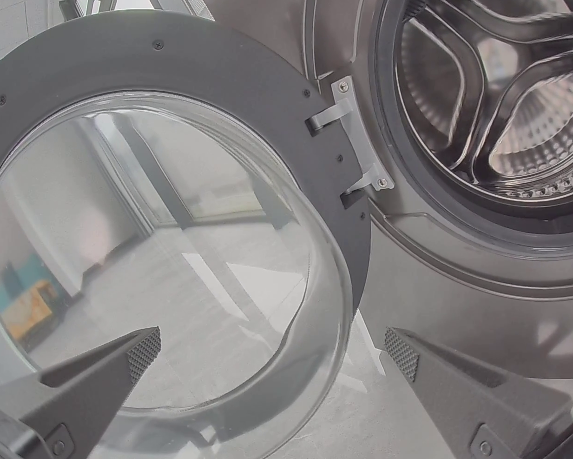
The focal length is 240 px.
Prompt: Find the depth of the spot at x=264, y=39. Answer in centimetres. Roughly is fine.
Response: The distance between the lens and the spot at x=264, y=39 is 22cm.

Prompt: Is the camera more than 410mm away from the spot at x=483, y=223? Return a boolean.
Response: false

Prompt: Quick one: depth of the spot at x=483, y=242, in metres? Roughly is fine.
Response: The range from the camera to the spot at x=483, y=242 is 0.23m.

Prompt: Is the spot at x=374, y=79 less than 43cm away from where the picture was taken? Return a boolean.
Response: true

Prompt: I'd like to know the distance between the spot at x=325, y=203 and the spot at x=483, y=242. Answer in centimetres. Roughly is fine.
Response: The actual distance between the spot at x=325, y=203 and the spot at x=483, y=242 is close to 19cm.

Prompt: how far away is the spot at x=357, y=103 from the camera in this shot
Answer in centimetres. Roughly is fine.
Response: The camera is separated from the spot at x=357, y=103 by 22cm.

